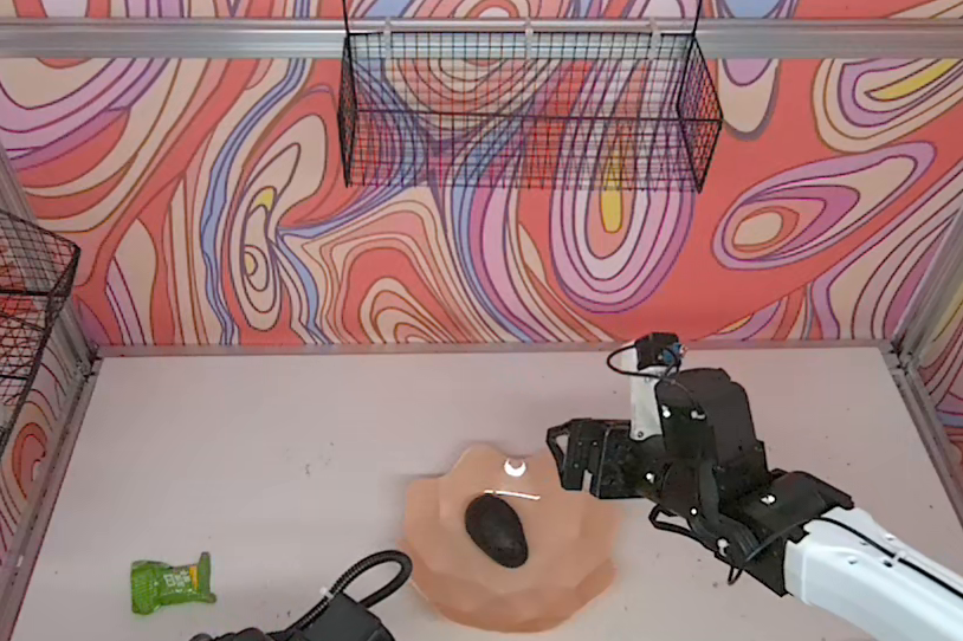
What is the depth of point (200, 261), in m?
1.17
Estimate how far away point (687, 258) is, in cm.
117.5
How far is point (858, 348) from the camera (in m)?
1.28
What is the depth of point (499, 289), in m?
1.21
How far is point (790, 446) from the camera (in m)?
1.13
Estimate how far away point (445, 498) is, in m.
1.04
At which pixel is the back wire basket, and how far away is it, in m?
(580, 90), 1.000 m
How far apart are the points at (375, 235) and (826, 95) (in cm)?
56.8
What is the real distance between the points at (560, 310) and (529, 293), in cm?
5.7
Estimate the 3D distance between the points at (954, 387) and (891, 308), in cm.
14.3
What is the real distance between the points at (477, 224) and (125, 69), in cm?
44.7
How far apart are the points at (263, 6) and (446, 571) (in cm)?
64.8
